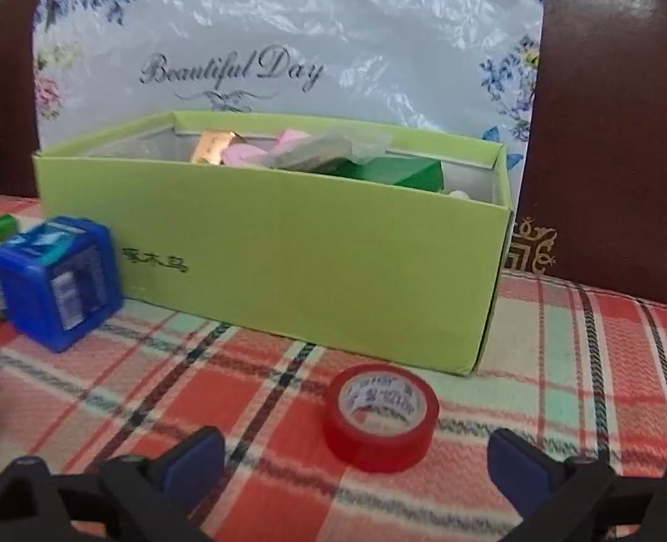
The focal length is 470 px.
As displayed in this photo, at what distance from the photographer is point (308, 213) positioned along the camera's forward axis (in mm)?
208

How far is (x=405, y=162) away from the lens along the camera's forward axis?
27.6 cm

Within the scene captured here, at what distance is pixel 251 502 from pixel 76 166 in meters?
0.205

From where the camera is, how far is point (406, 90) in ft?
1.064

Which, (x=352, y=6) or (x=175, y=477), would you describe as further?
(x=352, y=6)

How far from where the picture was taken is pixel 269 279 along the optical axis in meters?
0.231

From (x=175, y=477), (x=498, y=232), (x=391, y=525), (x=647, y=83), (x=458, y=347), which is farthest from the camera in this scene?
(x=647, y=83)

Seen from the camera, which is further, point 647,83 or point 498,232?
point 647,83

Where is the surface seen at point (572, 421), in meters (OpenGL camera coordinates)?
(0.113, -0.069, -0.196)

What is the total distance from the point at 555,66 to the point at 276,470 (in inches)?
12.06

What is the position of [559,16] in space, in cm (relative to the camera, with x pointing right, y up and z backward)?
(15.3, 18.3, -27.0)

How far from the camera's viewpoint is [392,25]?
30.8 cm

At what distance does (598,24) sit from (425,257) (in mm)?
232

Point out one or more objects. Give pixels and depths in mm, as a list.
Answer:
- tape (381, 417): 187 mm

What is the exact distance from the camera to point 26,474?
0.071 metres

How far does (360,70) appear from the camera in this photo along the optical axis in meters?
0.328

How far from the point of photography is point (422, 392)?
18.9 cm

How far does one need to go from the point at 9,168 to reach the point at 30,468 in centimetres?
55.0
